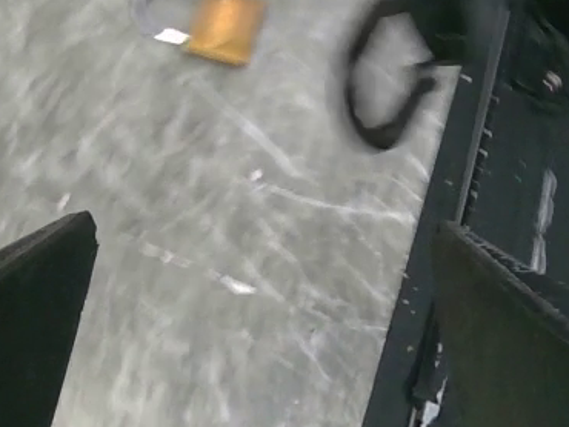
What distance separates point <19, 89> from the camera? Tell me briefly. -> From where the picture was taken, point <19, 89> is about 44.5 centimeters away.
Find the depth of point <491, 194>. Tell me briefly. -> Along the camera's viewing axis, point <491, 194> is 50.4 centimeters out.
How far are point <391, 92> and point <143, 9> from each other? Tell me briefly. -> The 3D distance between point <391, 92> and point <143, 9> comes to 22.2 centimeters.
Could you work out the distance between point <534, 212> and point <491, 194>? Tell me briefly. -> Between point <534, 212> and point <491, 194>, the distance is 4.0 centimeters.
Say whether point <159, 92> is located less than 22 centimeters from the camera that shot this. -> No.
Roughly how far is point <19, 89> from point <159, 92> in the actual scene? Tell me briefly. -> Taking depth into account, point <19, 89> and point <159, 92> are 10.4 centimeters apart.
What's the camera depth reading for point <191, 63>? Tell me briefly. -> Relative to the camera, point <191, 63> sits at a depth of 48.2 centimeters.
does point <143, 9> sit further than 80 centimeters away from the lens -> No.
